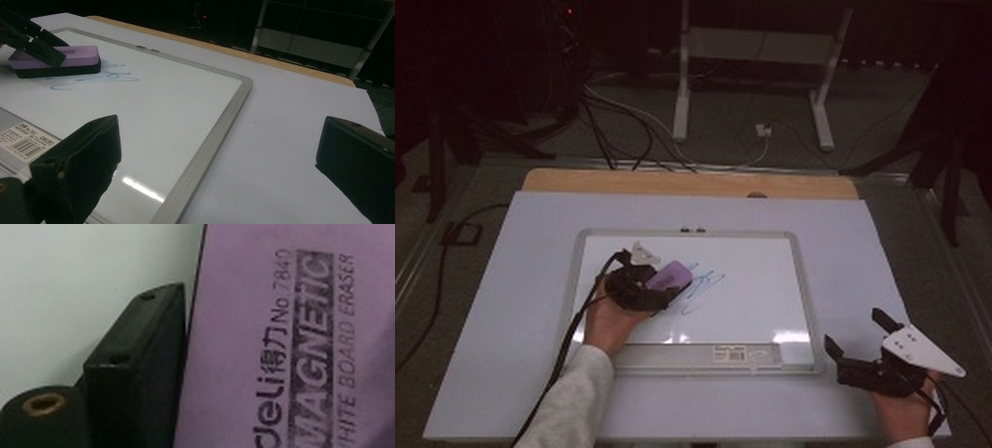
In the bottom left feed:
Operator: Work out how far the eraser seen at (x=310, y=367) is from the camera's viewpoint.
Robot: 8.3 cm
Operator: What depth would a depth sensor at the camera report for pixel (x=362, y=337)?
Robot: 8.5 cm
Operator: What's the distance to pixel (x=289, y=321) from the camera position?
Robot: 8.7 cm
